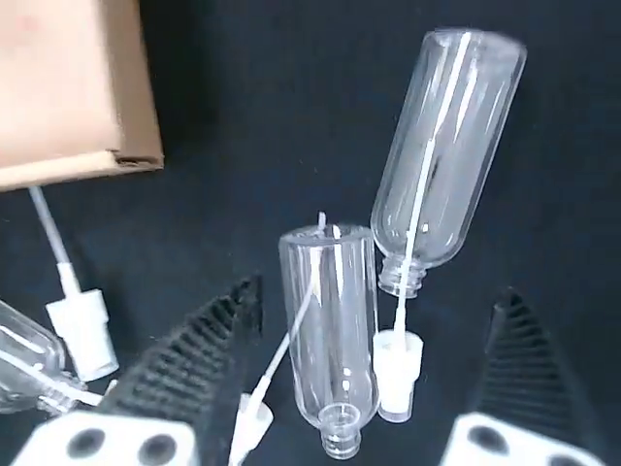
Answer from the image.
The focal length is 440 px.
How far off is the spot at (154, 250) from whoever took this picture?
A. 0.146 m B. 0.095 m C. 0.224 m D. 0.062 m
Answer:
C. 0.224 m
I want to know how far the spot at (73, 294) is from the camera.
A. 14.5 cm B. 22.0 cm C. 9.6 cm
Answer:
B. 22.0 cm
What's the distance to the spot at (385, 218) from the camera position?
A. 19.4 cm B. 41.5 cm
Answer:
A. 19.4 cm
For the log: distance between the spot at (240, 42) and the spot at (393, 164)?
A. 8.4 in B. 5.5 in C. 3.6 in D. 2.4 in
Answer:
C. 3.6 in
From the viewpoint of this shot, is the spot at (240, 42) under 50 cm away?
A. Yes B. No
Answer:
A. Yes
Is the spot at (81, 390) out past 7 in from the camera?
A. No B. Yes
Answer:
B. Yes
